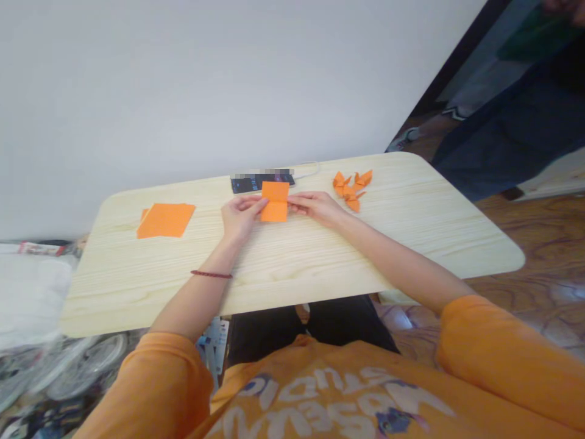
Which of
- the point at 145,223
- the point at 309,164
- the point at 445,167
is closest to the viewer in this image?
the point at 145,223

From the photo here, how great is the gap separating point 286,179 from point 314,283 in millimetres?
300

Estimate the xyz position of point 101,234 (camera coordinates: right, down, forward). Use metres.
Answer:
(-0.405, 0.040, 0.369)

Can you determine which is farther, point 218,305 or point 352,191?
point 352,191

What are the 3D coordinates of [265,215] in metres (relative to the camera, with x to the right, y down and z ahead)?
(-0.051, -0.011, 0.360)

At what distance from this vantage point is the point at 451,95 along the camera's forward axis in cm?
113.9

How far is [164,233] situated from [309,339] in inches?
16.37

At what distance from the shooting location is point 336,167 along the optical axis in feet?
1.544

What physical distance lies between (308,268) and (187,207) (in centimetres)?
30.9

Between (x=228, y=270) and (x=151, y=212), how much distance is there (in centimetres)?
26.9

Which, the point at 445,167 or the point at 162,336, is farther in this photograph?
the point at 445,167

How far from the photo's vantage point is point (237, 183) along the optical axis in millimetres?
443

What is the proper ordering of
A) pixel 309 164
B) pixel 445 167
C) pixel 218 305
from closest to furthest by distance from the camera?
pixel 218 305 → pixel 309 164 → pixel 445 167

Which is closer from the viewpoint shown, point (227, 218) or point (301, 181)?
point (227, 218)

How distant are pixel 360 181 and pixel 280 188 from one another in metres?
0.193

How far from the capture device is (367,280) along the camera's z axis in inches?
13.06

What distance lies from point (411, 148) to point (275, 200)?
1320 mm

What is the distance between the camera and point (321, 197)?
14.01 inches

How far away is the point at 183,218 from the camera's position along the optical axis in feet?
1.299

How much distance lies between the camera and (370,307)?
456mm

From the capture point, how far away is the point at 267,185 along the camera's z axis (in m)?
0.350

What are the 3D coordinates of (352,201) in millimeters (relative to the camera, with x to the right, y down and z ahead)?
(121, -51, 418)

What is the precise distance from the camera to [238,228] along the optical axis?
317 mm
